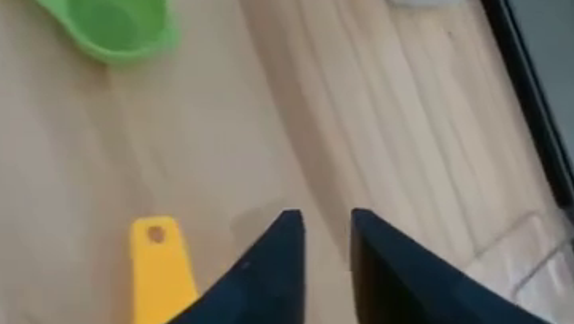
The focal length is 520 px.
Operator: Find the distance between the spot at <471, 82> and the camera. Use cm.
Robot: 49.6
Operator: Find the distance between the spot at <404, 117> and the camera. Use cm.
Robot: 44.2
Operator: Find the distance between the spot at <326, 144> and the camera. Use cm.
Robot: 39.6
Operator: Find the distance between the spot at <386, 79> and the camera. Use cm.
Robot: 44.0
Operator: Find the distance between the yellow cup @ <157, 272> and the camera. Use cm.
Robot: 28.9
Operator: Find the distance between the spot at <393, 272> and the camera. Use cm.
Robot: 7.7
